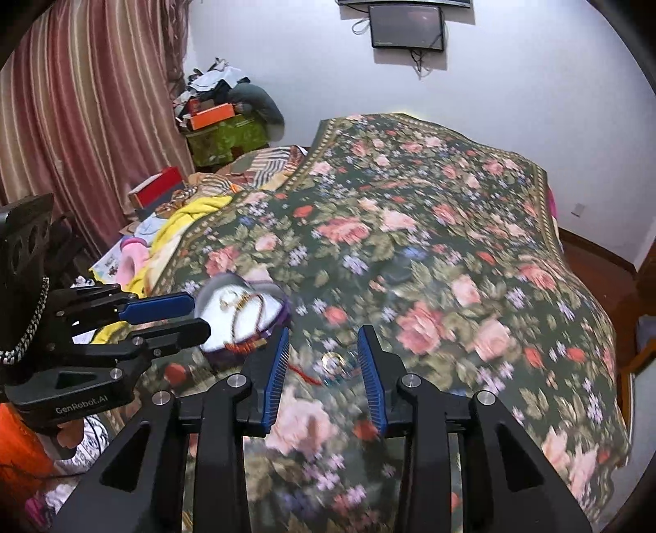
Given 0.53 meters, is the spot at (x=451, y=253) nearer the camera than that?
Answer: Yes
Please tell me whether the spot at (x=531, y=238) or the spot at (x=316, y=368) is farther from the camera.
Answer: The spot at (x=531, y=238)
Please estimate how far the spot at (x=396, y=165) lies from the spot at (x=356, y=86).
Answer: 1.019 meters
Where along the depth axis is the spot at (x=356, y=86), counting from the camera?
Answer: 1.218 meters
